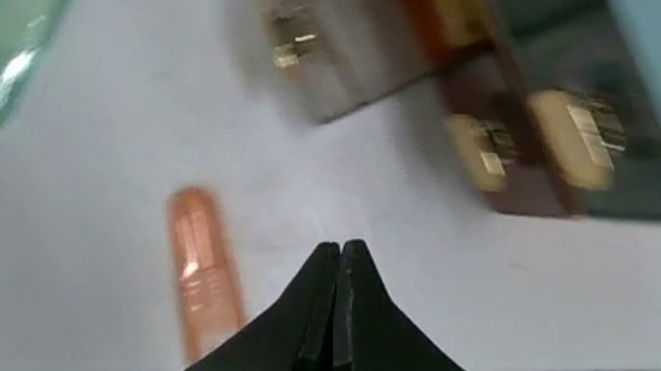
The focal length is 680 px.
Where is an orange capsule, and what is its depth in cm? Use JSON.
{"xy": [210, 294], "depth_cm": 29.7}
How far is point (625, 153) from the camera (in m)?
0.242
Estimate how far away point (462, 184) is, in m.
0.347
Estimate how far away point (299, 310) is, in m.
0.103
